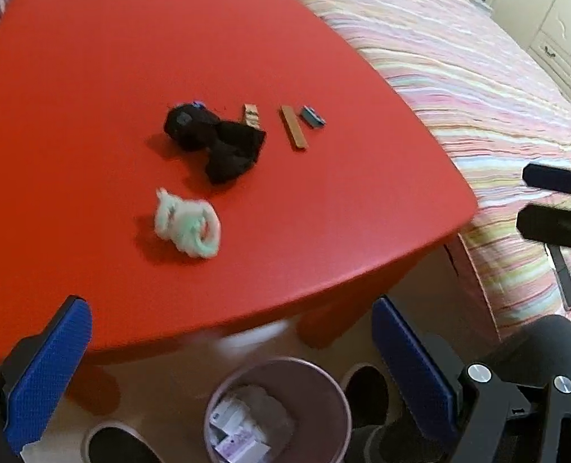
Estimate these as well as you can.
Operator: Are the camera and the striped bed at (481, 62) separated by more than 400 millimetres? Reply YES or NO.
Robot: YES.
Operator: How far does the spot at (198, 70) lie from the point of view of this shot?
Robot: 34.3 centimetres, roughly.
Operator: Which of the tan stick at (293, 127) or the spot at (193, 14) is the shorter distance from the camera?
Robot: The tan stick at (293, 127).
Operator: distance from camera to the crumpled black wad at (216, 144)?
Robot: It's 24.7 centimetres away.
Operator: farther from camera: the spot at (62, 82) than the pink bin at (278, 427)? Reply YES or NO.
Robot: NO.
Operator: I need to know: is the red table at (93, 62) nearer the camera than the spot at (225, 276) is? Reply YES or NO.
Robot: NO.
